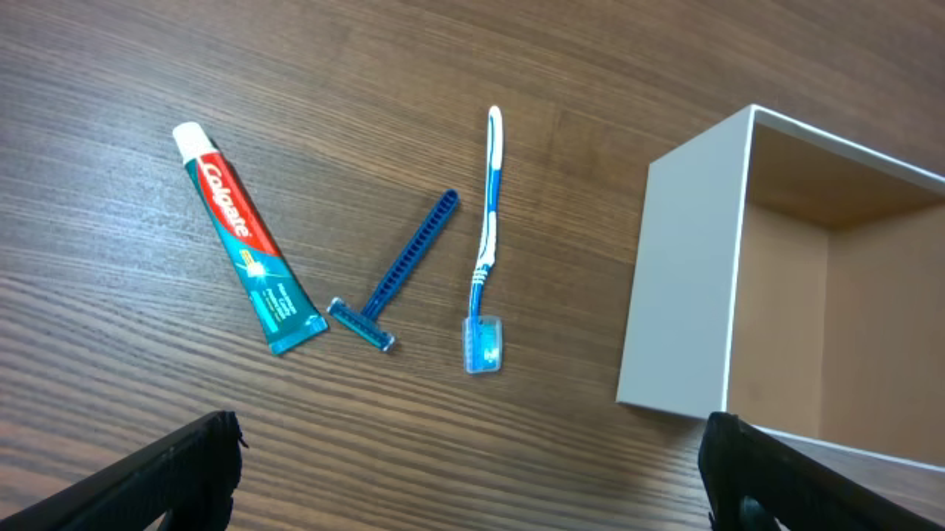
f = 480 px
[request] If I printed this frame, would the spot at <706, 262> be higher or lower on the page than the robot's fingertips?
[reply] The spot at <706, 262> is higher in the frame.
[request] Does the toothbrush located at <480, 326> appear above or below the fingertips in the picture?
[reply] In the picture, the toothbrush located at <480, 326> is above the fingertips.
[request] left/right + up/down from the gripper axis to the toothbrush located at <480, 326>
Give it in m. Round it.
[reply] The sideways and vertical offset from the gripper's axis to the toothbrush located at <480, 326> is 0.01m to the right and 0.10m down.
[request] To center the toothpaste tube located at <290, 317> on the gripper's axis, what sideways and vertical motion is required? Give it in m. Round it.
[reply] The alignment correction needed for the toothpaste tube located at <290, 317> in the gripper frame is 0.11m to the left and 0.08m down.
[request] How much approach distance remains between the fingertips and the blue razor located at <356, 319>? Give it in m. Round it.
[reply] Around 0.18m to go.
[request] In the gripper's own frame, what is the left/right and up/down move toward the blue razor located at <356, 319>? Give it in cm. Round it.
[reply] The sideways and vertical offset from the gripper's axis to the blue razor located at <356, 319> is 7cm to the left and 9cm down.
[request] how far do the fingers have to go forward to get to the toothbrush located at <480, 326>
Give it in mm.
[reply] 194mm in the pointing direction.
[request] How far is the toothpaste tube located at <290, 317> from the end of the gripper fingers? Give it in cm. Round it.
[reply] About 22cm from the toothpaste tube located at <290, 317>.
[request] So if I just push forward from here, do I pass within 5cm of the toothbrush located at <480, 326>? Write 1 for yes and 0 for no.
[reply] 0
